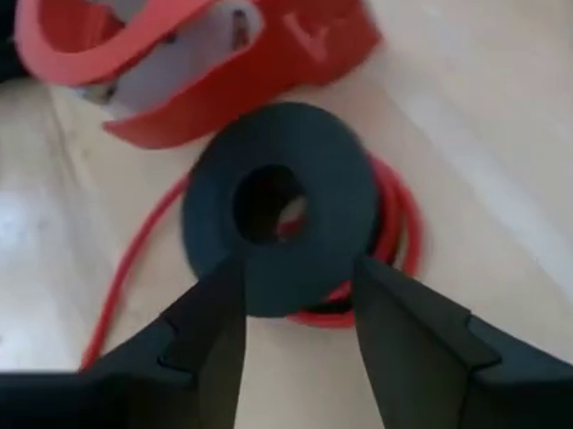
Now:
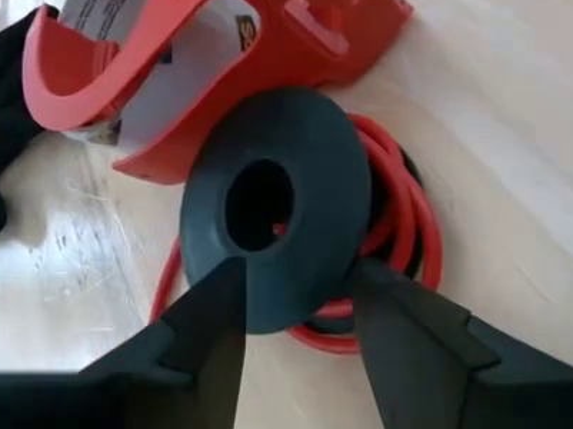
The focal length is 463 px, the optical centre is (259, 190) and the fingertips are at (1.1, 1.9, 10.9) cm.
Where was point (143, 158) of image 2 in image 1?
[134, 123]
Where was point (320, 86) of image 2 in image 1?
[302, 85]
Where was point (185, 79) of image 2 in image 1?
[183, 59]
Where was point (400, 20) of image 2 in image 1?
[372, 43]
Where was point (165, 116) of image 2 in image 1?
[159, 89]
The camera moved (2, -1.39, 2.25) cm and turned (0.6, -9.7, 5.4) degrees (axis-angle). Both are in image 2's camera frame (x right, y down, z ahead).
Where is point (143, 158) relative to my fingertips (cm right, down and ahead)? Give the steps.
In image 1: (134, 123)
Lens distortion: small
With the camera's turn undone = (134, 123) rotated by (-0.6, 9.7, -5.4) degrees = (210, 138)
Shift in x = 210 − 143 = 67 px
Pixels from centre = 210 − 259 = -49 px
Depth = (focal length × move right − pixels from centre × move ahead) ÷ shift = (463 × 2 − (-49) × 2.25) ÷ 67 = (926 − (-110.25)) ÷ 67 = 1036.25 ÷ 67 = 15.5 cm
Right of the camera = (x − centre x) × depth ÷ focal length = (143 − 259) × 15.5 ÷ 463 = -3.9 cm
Down from the camera = (y − centre y) × depth ÷ focal length = (158 − 190) × 15.5 ÷ 463 = -1.1 cm
Offset = (right, down, depth) − fingertips = (-3.9, -1.1, 15.5) − (1.1, 1.9, 10.9) = (-5.0, -3.0, 4.6) cm
Would the fingertips close on that exact spot? no
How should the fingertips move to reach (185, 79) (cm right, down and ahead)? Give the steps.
In image 1: (183, 59)
Lens distortion: small
With the camera's turn undone = (183, 59) rotated by (-0.6, 9.7, -5.4) degrees = (251, 70)
Shift in x = 251 − 185 = 66 px
Pixels from centre = 251 − 259 = -8 px
Depth = (focal length × move right − pixels from centre × move ahead) ÷ shift = (463 × 2 − (-8) × 2.25) ÷ 66 = (926 − (-18)) ÷ 66 = 944 ÷ 66 = 14.3 cm
Right of the camera = (x − centre x) × depth ÷ focal length = (185 − 259) × 14.3 ÷ 463 = -2.3 cm
Down from the camera = (y − centre y) × depth ÷ focal length = (79 − 190) × 14.3 ÷ 463 = -3.4 cm
Offset = (right, down, depth) − fingertips = (-2.3, -3.4, 14.3) − (1.1, 1.9, 10.9) = (-3.4, -5.3, 3.4) cm
Would the fingertips close on that exact spot? no
